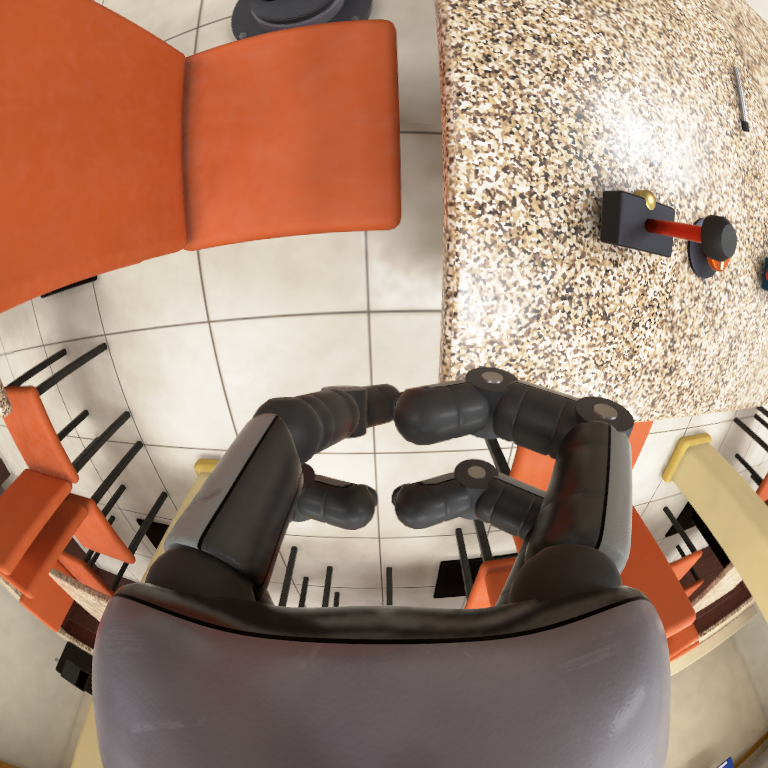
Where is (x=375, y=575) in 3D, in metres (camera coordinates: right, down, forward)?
(-0.053, 1.195, 1.843)

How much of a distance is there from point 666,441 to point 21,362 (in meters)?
3.860

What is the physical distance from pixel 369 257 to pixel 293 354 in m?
0.438

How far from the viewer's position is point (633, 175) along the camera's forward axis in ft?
0.861

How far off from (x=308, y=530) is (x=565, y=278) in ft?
5.568

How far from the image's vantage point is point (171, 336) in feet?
3.703

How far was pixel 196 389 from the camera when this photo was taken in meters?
1.238

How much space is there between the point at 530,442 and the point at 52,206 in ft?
1.546

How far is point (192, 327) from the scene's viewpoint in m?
1.115

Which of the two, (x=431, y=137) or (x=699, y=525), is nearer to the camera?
(x=431, y=137)

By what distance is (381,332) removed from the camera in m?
1.134

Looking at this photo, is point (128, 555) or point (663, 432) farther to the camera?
point (663, 432)

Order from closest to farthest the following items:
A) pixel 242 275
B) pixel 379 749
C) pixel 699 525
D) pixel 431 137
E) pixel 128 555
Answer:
pixel 379 749 < pixel 431 137 < pixel 242 275 < pixel 128 555 < pixel 699 525

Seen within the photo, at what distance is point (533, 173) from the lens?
10.91 inches

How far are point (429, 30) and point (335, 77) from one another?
2.321 feet

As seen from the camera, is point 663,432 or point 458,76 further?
point 663,432

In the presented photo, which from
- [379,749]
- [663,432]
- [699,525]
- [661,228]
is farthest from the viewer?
[699,525]

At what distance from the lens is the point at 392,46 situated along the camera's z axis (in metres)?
0.366

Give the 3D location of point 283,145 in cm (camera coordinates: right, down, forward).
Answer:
(-17.2, -40.9, 45.1)

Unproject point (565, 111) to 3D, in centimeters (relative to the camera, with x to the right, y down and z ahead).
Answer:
(19.8, -29.7, 23.8)

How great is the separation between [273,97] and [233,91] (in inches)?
3.34

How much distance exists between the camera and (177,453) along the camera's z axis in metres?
1.404

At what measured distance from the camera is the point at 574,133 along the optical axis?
249mm
